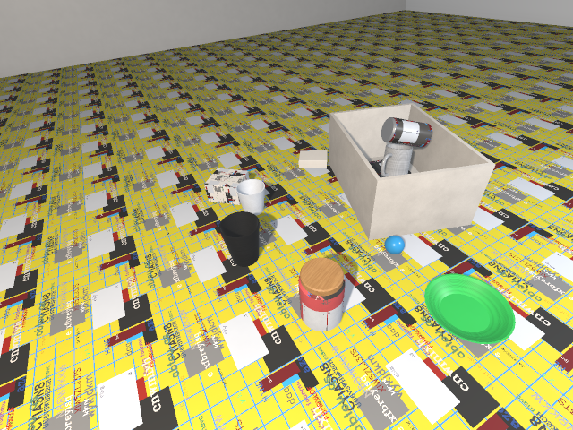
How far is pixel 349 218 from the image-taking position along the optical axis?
0.816 m

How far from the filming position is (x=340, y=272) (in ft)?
1.720

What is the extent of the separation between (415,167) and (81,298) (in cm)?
95.3

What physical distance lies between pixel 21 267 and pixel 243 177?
58.0 cm

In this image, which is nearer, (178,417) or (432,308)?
(178,417)

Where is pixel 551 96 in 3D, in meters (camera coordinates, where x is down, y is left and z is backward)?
(-0.518, -1.154, -1.360)

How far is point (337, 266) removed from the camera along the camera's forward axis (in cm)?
53.5

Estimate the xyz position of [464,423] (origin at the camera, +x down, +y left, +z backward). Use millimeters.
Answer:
(301, -257, -451)

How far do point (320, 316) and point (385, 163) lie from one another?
18.56 inches

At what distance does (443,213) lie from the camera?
2.396 ft

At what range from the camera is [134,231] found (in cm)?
82.8

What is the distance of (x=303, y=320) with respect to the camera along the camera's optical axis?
584 millimetres

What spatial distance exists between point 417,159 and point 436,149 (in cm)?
10.6

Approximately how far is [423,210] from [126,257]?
712 mm

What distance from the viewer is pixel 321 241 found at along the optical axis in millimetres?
756

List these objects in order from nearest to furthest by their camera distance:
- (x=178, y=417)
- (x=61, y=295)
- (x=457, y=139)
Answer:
(x=178, y=417), (x=61, y=295), (x=457, y=139)

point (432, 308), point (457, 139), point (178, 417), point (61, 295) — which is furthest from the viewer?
point (457, 139)

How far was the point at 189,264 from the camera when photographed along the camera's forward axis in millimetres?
724

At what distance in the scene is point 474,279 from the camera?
61.3 cm

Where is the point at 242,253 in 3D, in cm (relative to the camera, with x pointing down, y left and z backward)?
(8.2, 9.5, -67.0)

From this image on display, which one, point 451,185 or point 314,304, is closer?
point 314,304

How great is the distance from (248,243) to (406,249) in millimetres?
362

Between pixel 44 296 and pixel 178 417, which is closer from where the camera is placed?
pixel 178 417
